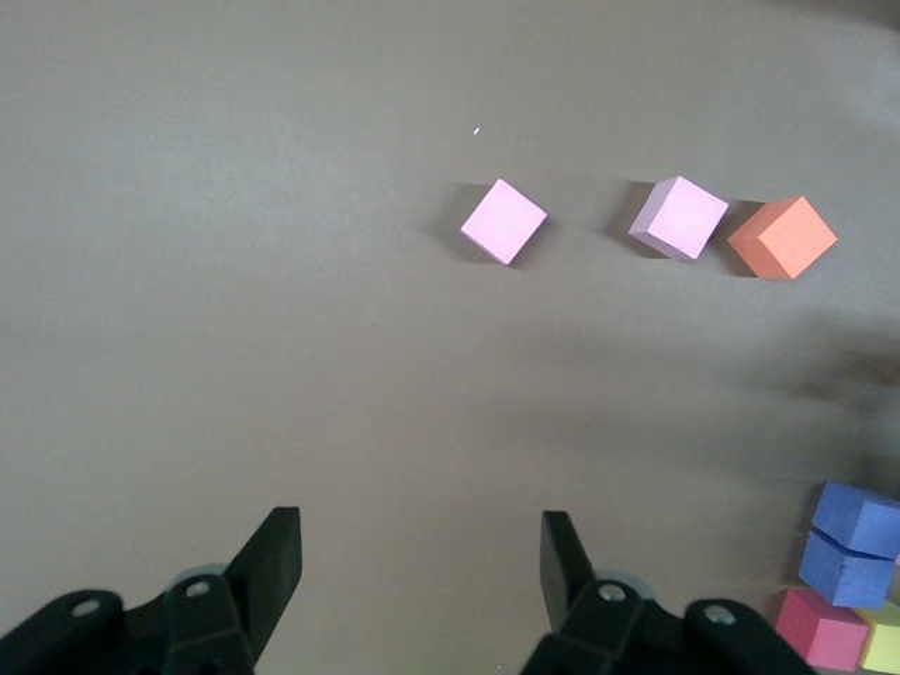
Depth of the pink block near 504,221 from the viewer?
about 54.1 cm
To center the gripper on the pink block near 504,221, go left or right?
right
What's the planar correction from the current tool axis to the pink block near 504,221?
right by 5.9 cm and up by 15.0 cm
